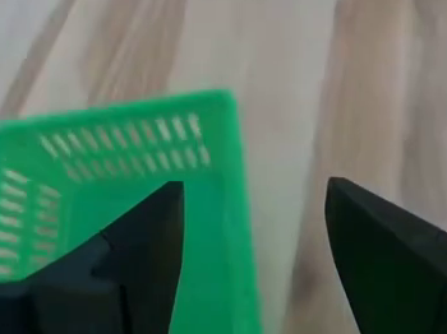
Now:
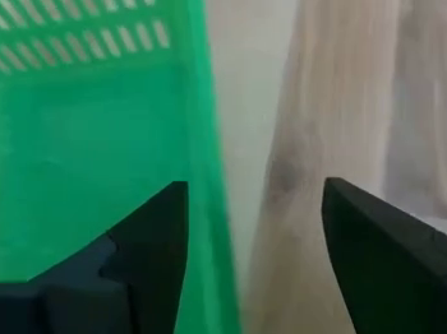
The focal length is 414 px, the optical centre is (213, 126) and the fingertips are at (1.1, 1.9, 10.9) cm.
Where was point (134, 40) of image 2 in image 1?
[183, 159]
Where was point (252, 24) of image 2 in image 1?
[278, 144]
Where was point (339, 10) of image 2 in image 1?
[351, 134]
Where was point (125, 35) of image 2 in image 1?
[176, 156]
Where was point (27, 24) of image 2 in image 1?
[100, 150]
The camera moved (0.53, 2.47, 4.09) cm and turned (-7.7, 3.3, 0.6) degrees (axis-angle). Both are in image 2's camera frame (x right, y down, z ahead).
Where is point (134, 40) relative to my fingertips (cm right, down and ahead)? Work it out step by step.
Match in image 1: (183, 159)
Lens distortion: small
Corrected for the turn = (183, 159) rotated by (7.7, -3.3, -0.6) degrees = (159, 104)
Disparity in y = 104 - 40 = 64 px
Pixels from centre = 104 - 126 = -22 px
Depth = (focal length * move down - pixels from centre * move ahead) / disparity = (414 * 2.47 - (-22) * 4.09) / 64 = (1022.58 - (-89.98)) / 64 = 1112.56 / 64 = 17.4 cm
Right of the camera = (x - centre x) * depth / focal length = (134 - 213) * 17.4 / 414 = -3.3 cm
Down from the camera = (y - centre y) * depth / focal length = (40 - 126) * 17.4 / 414 = -3.6 cm
Offset = (right, down, depth) - fingertips = (-3.3, -3.6, 17.4) - (1.1, 1.9, 10.9) = (-4.4, -5.5, 6.5) cm
Is that point where the fingertips would close? no
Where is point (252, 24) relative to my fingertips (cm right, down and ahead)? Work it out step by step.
Match in image 1: (278, 144)
Lens distortion: small
Corrected for the turn = (278, 144) rotated by (7.7, -3.3, -0.6) degrees = (254, 88)
Disparity in y = 88 - 24 = 64 px
Pixels from centre = 88 - 126 = -38 px
Depth = (focal length * move down - pixels from centre * move ahead) / disparity = (414 * 2.47 - (-38) * 4.09) / 64 = (1022.58 - (-155.42)) / 64 = 1178 / 64 = 18.4 cm
Right of the camera = (x - centre x) * depth / focal length = (252 - 213) * 18.4 / 414 = 1.7 cm
Down from the camera = (y - centre y) * depth / focal length = (24 - 126) * 18.4 / 414 = -4.5 cm
Offset = (right, down, depth) - fingertips = (1.7, -4.5, 18.4) - (1.1, 1.9, 10.9) = (0.6, -6.4, 7.5) cm
Is that point where the fingertips would close? no
